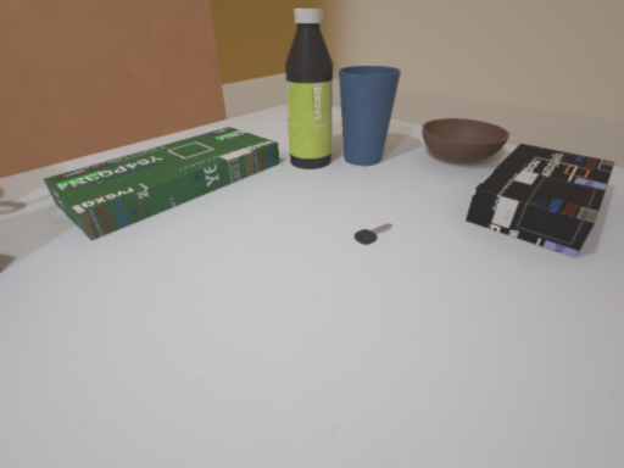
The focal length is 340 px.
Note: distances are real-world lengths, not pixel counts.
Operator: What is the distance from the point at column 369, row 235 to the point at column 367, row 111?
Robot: 6.9 inches
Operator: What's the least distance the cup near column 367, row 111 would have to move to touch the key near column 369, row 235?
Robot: 5.7 inches
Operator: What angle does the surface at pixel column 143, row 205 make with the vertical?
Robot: 0°
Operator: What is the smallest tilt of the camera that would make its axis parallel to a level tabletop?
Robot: 34°
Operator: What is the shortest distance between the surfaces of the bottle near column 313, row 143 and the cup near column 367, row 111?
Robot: 0.3 inches
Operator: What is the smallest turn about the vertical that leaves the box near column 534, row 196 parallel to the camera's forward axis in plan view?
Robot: 41°
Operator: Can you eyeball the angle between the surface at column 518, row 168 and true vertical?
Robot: 90°
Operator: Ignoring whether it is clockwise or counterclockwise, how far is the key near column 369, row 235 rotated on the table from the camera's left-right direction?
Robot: 35°
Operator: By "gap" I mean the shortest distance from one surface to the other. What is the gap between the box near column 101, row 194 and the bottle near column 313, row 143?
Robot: 0.6 inches
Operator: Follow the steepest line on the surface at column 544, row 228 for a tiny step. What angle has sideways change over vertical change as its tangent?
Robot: 0°
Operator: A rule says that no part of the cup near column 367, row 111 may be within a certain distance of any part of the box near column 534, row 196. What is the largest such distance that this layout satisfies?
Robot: 5.4 inches
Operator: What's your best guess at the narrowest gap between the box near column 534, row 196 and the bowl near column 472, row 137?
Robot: 0.6 inches
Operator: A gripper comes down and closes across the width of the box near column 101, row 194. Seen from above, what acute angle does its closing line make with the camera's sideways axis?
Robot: 43°
